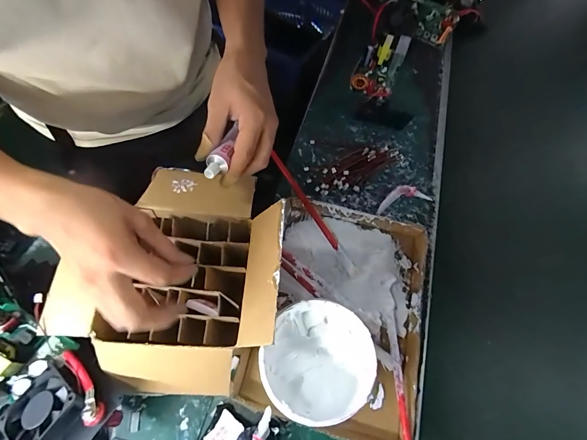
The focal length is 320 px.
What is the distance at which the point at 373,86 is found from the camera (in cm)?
71.2

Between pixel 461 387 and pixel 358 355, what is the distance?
926 millimetres

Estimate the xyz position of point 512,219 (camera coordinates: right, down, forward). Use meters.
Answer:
(0.734, -0.002, 1.061)

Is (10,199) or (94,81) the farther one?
(94,81)

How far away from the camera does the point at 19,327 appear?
0.357 m

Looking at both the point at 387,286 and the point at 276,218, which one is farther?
the point at 387,286

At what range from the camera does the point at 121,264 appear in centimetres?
23.9

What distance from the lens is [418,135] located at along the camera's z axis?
2.176 feet

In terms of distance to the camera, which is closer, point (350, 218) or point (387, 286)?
point (387, 286)

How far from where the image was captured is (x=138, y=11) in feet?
0.968

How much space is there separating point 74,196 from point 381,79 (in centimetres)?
67.4

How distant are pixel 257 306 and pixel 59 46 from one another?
307mm

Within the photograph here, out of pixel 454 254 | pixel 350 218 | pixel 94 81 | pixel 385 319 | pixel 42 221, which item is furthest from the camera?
pixel 454 254

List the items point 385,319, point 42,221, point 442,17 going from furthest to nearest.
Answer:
point 442,17, point 385,319, point 42,221

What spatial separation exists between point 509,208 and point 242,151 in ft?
3.717

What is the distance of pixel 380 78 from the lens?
0.725 metres

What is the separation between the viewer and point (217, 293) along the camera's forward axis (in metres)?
0.344

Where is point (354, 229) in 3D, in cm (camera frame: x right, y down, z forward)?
(10.6, 1.6, 54.8)

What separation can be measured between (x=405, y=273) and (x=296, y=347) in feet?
0.717

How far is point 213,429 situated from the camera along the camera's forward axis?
386 millimetres

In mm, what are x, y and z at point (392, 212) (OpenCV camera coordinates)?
(178, -14, 566)

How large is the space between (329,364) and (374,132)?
46.7cm

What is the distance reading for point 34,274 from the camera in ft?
1.520
